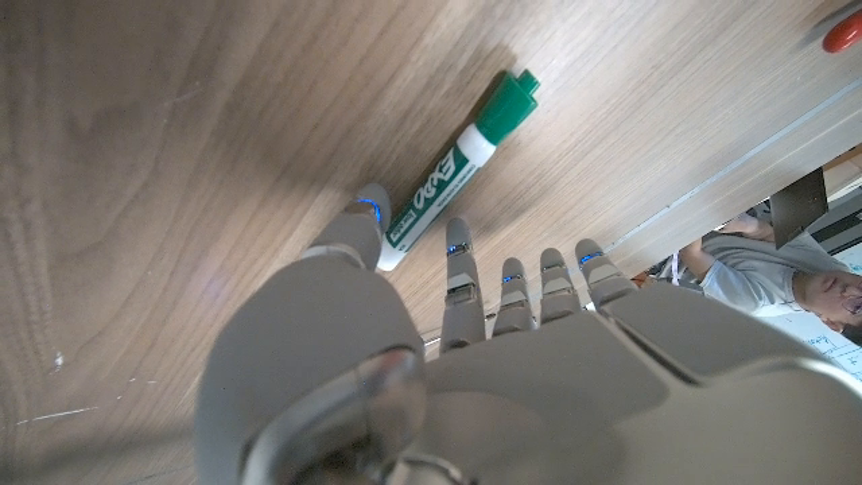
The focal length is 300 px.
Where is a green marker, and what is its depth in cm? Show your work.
Pixel: (451, 170)
Opposite edges: (441, 159), (468, 181)
Size in the image = √((468 − 441)² + (181 − 159)²) = 35 px
Physical size ≈ 1.6 cm
Depth = focal length × physical size / size in the image = 300 × 1.6 / 35 = 13.7 cm
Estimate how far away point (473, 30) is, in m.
0.109
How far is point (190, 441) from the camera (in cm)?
37.2
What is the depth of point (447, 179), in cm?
14.4
